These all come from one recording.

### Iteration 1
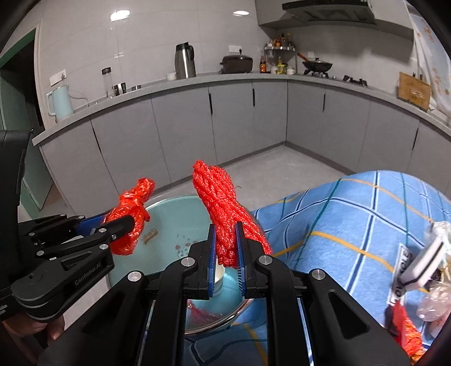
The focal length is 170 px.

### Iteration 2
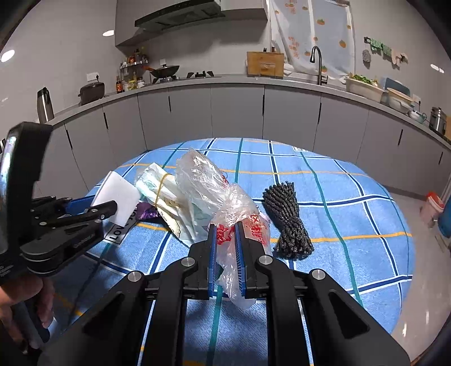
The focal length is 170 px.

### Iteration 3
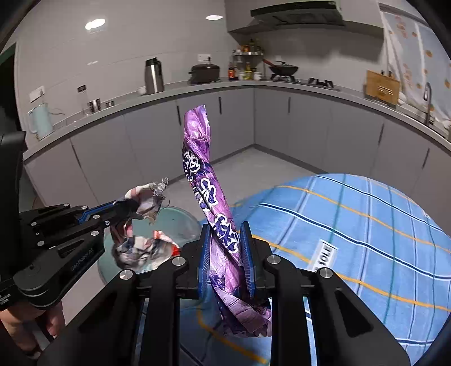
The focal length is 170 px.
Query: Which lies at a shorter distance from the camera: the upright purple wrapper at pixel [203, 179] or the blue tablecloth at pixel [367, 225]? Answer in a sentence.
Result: Of the two, the upright purple wrapper at pixel [203, 179] and the blue tablecloth at pixel [367, 225], the one nearest the camera is the upright purple wrapper.
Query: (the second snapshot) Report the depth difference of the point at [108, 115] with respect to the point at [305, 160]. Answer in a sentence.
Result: With the point at [305, 160] set to zero depth, the point at [108, 115] sits at 84.3 cm.
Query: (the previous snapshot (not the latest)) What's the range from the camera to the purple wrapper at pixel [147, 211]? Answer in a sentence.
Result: The distance between the lens and the purple wrapper at pixel [147, 211] is 23.6 cm.
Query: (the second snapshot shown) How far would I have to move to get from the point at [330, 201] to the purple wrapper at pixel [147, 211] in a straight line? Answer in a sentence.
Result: Going straight from the point at [330, 201] to the purple wrapper at pixel [147, 211] covers 29.5 cm.
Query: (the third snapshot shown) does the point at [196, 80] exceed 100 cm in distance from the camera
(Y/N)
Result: Y
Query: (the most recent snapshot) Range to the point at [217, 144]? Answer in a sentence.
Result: The point at [217, 144] has a depth from the camera of 156.1 cm.
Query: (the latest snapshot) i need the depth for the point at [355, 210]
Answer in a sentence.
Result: Judging by eye, the point at [355, 210] is 28.9 cm from the camera.
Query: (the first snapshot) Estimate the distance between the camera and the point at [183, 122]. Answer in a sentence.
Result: The point at [183, 122] sits 108.3 cm from the camera.
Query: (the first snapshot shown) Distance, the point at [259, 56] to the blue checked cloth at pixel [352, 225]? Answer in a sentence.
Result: The distance from the point at [259, 56] to the blue checked cloth at pixel [352, 225] is 221.9 cm.
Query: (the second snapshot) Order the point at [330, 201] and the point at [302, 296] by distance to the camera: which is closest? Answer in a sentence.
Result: Out of the point at [330, 201] and the point at [302, 296], closest to the camera is the point at [302, 296].
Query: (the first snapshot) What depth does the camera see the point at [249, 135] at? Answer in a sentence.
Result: The distance from the camera to the point at [249, 135] comes out to 144.4 cm.
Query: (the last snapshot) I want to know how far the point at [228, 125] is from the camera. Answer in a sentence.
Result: The distance between the lens and the point at [228, 125] is 155.3 cm.
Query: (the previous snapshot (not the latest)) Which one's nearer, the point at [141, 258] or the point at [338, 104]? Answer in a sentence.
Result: Weighing the point at [141, 258] against the point at [338, 104] for camera distance, the nearer is the point at [141, 258].
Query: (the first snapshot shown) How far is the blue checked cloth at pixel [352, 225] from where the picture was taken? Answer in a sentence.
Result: Seen from the camera, the blue checked cloth at pixel [352, 225] lies at a depth of 17.9 cm.
